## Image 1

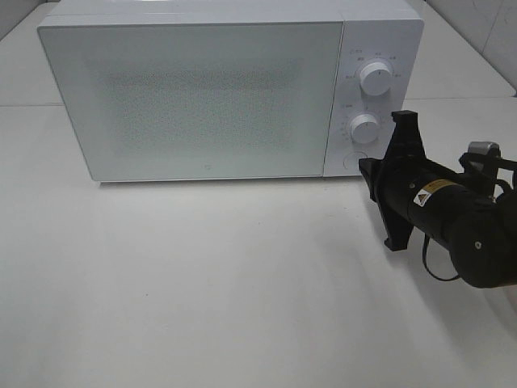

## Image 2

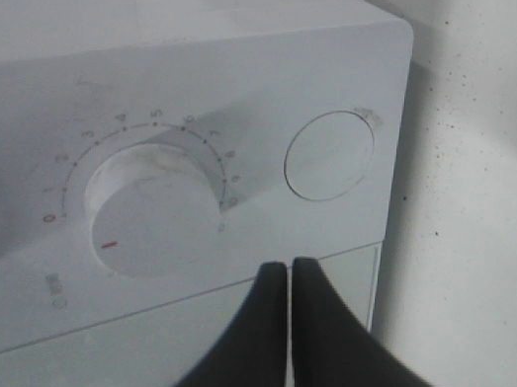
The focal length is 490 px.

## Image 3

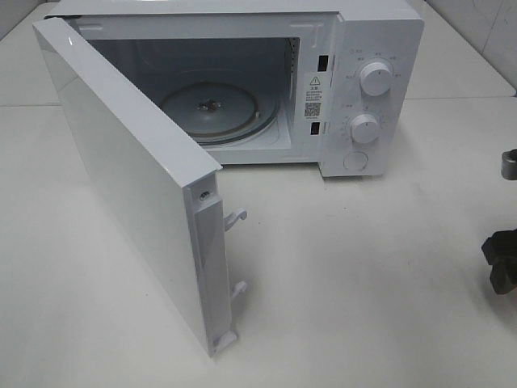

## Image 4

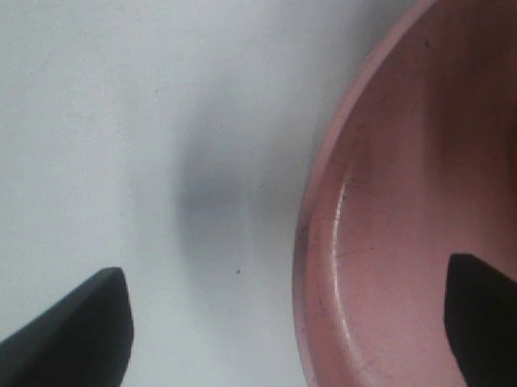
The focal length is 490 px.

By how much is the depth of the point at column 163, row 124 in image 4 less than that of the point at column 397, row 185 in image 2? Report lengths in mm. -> 53 millimetres
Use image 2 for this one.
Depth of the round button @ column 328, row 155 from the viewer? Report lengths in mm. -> 162 millimetres
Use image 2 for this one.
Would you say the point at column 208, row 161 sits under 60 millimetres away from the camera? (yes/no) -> no
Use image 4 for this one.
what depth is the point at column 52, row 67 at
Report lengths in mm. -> 150 millimetres
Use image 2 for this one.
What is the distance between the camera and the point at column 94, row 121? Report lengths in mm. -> 132 millimetres
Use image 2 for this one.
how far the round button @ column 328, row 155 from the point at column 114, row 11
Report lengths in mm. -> 80 millimetres
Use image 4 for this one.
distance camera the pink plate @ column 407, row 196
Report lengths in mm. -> 159 millimetres
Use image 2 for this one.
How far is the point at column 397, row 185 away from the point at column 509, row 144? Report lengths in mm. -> 64 millimetres
